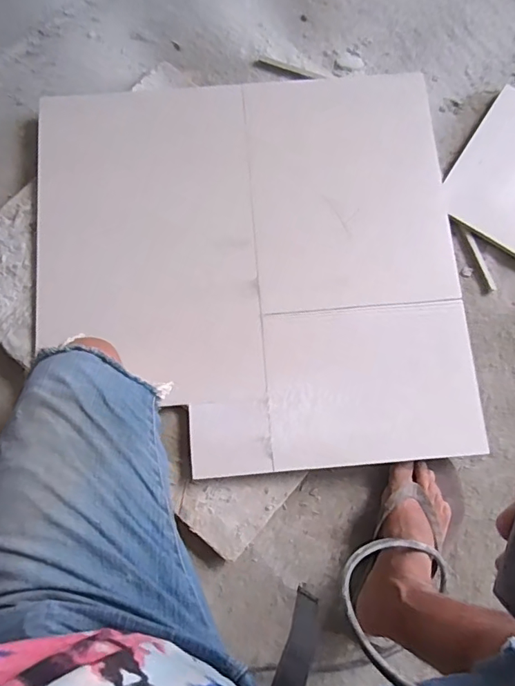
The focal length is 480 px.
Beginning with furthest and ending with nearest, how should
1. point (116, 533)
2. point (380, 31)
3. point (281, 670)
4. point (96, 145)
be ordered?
1. point (380, 31)
2. point (96, 145)
3. point (116, 533)
4. point (281, 670)

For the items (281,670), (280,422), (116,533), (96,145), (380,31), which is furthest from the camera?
(380,31)

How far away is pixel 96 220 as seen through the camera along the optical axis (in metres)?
0.696

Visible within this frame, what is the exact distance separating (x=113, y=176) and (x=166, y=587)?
0.559m

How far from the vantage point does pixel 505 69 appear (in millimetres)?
779

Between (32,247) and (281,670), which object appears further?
(32,247)

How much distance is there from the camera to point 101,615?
1.264ft

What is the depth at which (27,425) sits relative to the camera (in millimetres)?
476

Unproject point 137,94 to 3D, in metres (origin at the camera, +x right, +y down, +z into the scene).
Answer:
(-0.185, -0.382, 0.741)

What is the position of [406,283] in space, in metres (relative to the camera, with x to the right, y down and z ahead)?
(0.209, -0.084, 0.677)

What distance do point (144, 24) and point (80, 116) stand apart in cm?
20.1

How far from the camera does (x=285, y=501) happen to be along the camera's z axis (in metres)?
0.662

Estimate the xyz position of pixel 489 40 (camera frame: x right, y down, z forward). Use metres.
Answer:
(0.380, -0.496, 0.790)

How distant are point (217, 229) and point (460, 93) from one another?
0.456 meters

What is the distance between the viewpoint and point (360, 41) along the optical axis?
0.786 metres

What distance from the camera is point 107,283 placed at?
2.233 feet

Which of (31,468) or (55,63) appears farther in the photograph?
(55,63)

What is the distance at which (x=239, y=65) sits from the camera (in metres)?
0.781

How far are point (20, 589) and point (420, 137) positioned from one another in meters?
0.750

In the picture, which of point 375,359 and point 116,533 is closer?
point 116,533

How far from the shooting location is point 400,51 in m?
0.787

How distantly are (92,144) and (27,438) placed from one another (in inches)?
18.20

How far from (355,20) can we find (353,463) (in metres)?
0.706
